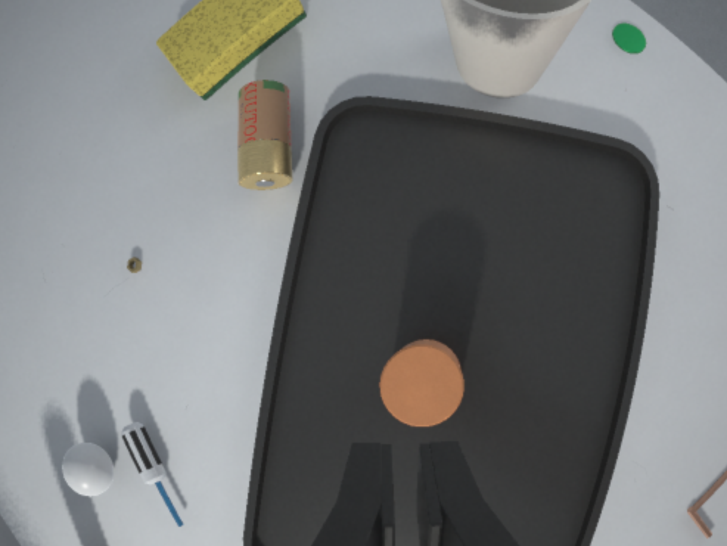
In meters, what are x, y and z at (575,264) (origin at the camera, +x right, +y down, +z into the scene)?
(0.121, -0.005, 0.240)

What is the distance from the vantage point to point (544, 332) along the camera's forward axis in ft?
0.79

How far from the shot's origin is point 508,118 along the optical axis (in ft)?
0.80

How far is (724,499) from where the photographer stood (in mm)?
207

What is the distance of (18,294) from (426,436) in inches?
13.87

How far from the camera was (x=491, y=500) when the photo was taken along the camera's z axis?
0.23 m

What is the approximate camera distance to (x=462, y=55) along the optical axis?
22.7 centimetres

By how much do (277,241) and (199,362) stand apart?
94 mm

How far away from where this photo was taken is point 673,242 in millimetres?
232

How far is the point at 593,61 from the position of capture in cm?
25.0

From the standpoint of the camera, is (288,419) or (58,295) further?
(58,295)

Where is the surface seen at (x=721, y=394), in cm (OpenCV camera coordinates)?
(22.4, 7.7, 21.6)

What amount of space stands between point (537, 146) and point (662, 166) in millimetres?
85

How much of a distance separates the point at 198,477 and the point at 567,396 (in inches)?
9.45

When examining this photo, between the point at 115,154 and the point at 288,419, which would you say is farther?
the point at 115,154

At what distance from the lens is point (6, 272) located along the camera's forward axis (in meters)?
0.32

